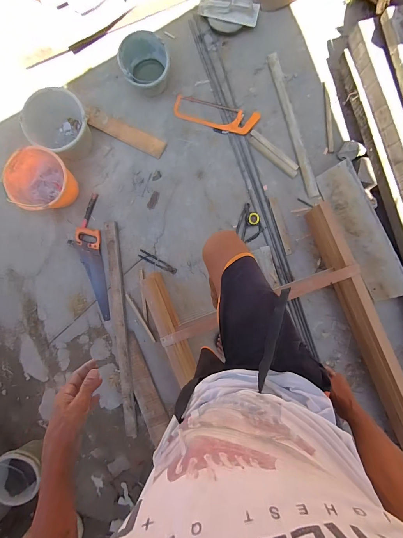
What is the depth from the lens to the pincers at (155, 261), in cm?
142.0
